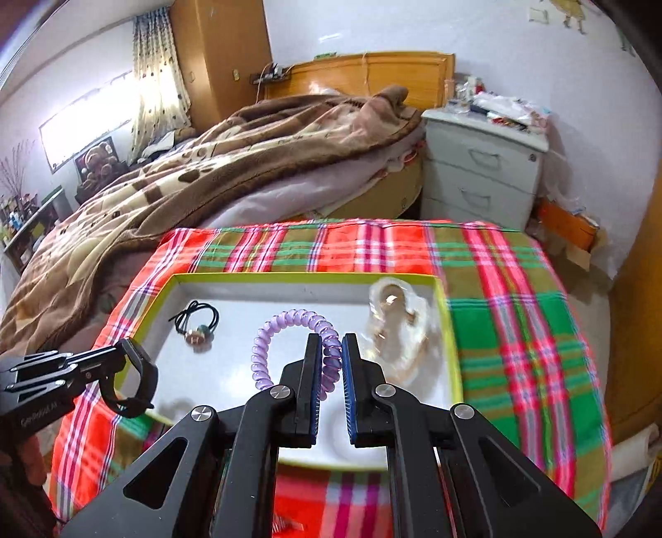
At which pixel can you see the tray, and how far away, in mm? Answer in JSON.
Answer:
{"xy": [449, 364], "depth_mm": 155}

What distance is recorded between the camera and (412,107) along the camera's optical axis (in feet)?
2.434

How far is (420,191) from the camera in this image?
32.40 inches

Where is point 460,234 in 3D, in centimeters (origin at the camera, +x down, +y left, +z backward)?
(-5.5, -16.5, -28.8)

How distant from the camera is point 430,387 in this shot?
0.168 meters

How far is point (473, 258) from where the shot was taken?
0.256 meters

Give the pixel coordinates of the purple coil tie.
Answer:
(286, 323)

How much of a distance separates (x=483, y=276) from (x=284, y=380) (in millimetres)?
237

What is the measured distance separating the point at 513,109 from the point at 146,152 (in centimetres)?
257.7

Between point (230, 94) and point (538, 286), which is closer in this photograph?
point (538, 286)

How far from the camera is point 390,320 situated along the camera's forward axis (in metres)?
0.179

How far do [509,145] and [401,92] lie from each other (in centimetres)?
45.7

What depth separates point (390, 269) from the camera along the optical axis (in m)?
0.261

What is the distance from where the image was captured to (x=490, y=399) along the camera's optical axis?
0.495 feet

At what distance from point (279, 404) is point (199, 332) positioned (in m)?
0.173

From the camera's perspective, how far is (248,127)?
1020 millimetres

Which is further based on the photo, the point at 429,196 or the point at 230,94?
the point at 230,94

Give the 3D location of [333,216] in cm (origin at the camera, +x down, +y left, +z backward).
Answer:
(-15.7, -1.2, -63.9)

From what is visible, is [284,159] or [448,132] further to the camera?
[448,132]
